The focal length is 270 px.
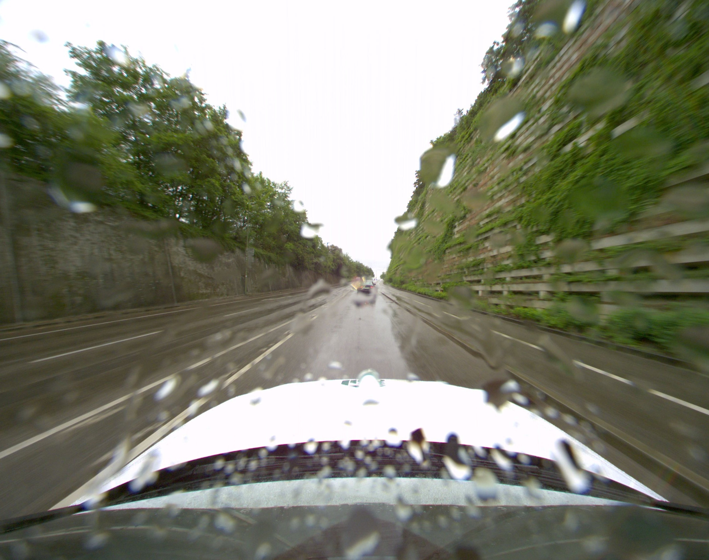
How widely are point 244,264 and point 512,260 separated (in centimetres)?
1946

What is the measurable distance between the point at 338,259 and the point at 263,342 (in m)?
57.5

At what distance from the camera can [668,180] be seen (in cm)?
598

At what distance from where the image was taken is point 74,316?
9.53 meters

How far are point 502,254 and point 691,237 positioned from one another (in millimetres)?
6946

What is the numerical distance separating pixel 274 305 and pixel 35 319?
886 centimetres

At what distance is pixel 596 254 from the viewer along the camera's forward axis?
731 cm

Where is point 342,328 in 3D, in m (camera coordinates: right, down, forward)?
(-0.54, 1.53, 8.25)

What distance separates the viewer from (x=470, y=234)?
17.3 m

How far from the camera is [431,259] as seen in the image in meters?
25.4

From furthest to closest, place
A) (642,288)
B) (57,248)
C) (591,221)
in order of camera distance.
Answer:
(57,248), (591,221), (642,288)

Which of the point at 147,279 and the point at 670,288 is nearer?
the point at 670,288

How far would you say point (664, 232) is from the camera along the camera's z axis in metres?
5.82

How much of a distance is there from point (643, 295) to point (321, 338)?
7.89 m

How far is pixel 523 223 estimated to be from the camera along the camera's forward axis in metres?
11.2

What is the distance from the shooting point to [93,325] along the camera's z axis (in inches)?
351

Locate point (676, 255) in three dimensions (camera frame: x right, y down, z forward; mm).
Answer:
(6604, -470, 5533)

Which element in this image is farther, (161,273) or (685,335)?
(161,273)

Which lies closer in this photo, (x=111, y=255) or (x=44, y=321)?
(x=44, y=321)

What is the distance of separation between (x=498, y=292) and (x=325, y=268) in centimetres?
4209

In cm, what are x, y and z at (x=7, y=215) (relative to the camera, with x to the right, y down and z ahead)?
(-1110, -196, 836)

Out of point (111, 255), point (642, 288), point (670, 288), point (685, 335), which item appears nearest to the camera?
point (685, 335)

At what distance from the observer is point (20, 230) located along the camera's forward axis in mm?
8549
